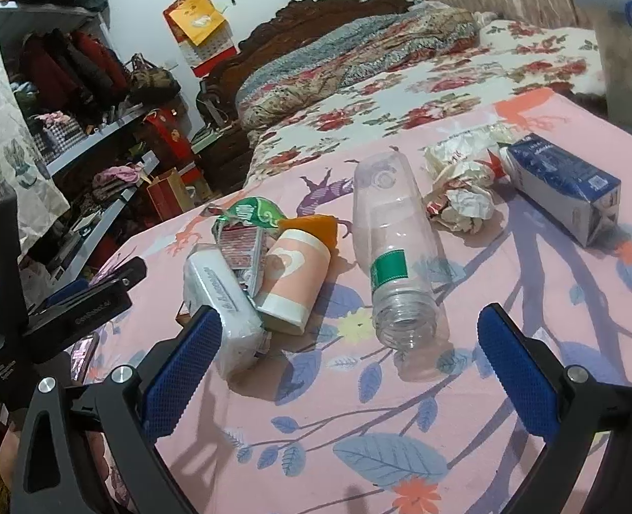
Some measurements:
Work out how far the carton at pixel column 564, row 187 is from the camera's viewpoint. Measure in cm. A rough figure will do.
18 cm

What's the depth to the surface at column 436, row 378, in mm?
180 mm

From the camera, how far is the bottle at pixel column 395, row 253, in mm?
204 mm

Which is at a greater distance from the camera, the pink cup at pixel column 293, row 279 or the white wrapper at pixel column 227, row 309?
the pink cup

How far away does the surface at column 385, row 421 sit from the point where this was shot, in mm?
175 mm

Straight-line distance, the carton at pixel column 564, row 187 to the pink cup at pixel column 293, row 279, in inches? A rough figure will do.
9 in

